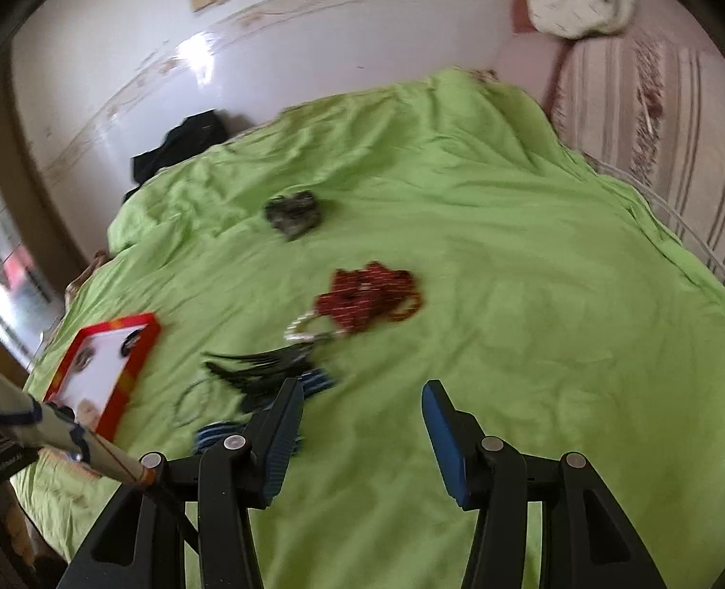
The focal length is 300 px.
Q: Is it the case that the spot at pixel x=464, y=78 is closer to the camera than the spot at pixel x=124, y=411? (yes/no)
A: No
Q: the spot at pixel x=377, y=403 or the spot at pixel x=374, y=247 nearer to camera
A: The spot at pixel x=377, y=403
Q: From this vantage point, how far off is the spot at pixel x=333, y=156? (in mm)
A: About 513 mm
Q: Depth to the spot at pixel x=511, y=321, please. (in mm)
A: About 240 mm
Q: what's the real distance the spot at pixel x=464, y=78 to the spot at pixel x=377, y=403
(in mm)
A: About 569 mm
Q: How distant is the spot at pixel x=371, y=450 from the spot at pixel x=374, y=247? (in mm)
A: About 262 mm
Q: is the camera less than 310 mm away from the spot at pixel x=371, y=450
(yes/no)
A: Yes
